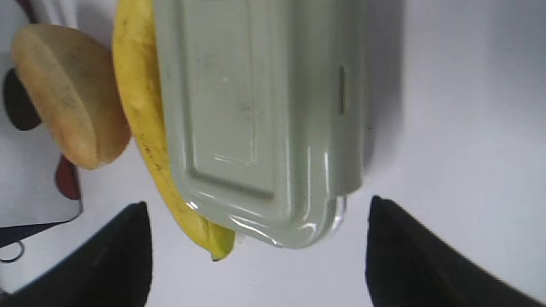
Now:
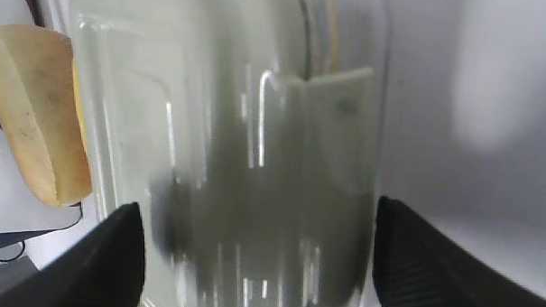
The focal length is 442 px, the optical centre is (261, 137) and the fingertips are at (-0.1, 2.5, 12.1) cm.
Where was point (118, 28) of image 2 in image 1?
out of view
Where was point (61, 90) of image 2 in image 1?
[93, 70]
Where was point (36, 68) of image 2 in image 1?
[69, 53]
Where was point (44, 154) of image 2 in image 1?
[85, 119]
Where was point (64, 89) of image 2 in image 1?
[94, 69]
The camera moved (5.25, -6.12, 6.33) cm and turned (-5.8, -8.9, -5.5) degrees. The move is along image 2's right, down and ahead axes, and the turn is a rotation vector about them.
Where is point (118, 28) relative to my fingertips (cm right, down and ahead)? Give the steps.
Same point in image 1: out of view, so can't triangulate
Depth by eye ≈ 11.8 cm
Right of the camera = (x - centre x) * depth / focal length = (118 - 261) * 11.8 / 442 = -3.8 cm
Down from the camera = (y - centre y) * depth / focal length = (28 - 137) * 11.8 / 442 = -2.9 cm
From the fingertips = (right, down, depth) - fingertips = (-3.8, -2.9, 11.8) - (-0.1, 2.5, 12.1) = (-3.7, -5.4, -0.3) cm
Between the fingers? no
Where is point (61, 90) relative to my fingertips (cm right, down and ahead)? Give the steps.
Same point in image 1: (93, 70)
Lens distortion: small
With the camera's turn undone = (93, 70) rotated by (5.8, 8.9, 5.5) degrees = (174, 15)
Disparity in x = 174 - 61 = 113 px
Pixels from centre = 174 - 261 = -87 px
Depth = (focal length * move right - pixels from centre * move ahead) / disparity = (442 * 5.25 - (-87) * 6.33) / 113 = (2320.5 - (-550.71)) / 113 = 2871.21 / 113 = 25.4 cm
Right of the camera = (x - centre x) * depth / focal length = (61 - 261) * 25.4 / 442 = -11.5 cm
Down from the camera = (y - centre y) * depth / focal length = (90 - 137) * 25.4 / 442 = -2.7 cm
From the fingertips = (right, down, depth) - fingertips = (-11.5, -2.7, 25.4) - (-0.1, 2.5, 12.1) = (-11.4, -5.2, 13.3) cm
Between the fingers? no
